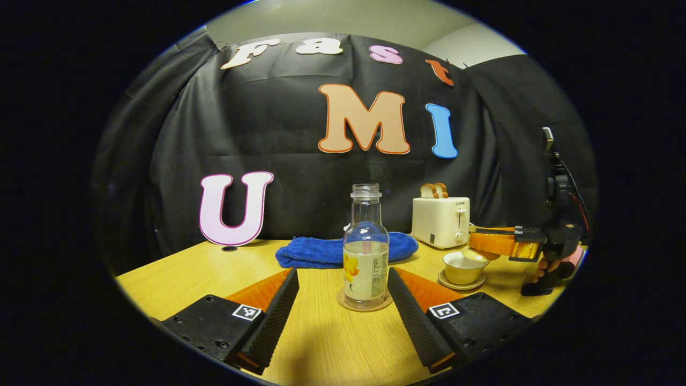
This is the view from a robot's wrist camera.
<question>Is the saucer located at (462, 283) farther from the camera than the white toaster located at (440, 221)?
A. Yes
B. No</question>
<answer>B</answer>
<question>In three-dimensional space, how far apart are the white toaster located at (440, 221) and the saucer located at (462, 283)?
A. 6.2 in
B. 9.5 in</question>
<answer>B</answer>
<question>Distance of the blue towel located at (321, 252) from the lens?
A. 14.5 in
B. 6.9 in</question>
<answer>A</answer>
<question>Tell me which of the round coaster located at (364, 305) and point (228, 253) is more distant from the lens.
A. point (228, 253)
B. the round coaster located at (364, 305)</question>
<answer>A</answer>
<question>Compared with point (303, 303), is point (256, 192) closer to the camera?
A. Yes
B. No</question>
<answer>B</answer>
